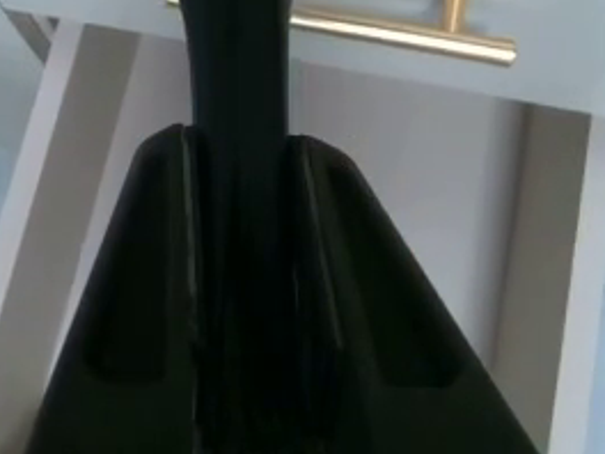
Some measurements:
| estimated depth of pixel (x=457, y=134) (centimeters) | 64.6 |
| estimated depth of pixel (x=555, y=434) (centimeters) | 46.7 |
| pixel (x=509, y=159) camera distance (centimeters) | 64.3 |
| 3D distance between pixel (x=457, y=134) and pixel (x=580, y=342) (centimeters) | 22.3 |
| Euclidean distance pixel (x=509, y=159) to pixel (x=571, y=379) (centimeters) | 22.1 |
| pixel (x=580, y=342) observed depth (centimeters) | 48.2 |
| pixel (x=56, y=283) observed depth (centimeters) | 53.1 |
